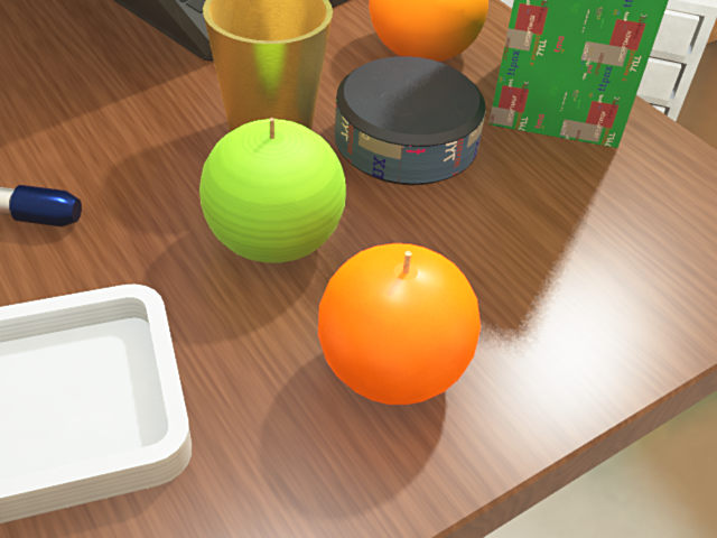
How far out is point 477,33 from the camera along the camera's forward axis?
0.544 m

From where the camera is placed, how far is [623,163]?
50.2 centimetres

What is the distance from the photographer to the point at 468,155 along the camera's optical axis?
476mm

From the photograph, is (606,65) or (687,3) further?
(687,3)

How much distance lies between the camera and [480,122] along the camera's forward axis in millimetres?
469

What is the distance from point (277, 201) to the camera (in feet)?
1.255

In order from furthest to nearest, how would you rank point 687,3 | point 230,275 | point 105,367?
point 687,3, point 230,275, point 105,367

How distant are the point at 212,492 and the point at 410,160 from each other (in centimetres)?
21.0

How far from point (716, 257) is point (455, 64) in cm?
21.5

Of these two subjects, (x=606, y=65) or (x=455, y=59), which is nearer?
(x=606, y=65)

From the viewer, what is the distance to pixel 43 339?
1.255 ft

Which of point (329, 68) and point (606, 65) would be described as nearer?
point (606, 65)

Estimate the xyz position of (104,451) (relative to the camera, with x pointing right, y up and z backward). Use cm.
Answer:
(-10.3, -7.4, -34.4)

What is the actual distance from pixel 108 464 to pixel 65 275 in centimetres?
12.5

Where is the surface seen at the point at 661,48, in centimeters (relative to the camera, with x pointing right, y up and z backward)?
(52.8, 38.3, -147.9)

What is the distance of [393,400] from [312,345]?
0.198 feet

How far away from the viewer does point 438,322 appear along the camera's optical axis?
1.090 ft

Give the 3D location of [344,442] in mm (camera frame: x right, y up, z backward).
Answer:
(-6, -73, -357)

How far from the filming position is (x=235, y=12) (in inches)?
18.52

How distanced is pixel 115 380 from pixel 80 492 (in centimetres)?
5.7

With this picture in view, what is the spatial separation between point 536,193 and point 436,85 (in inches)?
3.29

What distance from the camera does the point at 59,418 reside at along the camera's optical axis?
354 millimetres

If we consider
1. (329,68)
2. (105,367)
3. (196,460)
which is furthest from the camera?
(329,68)
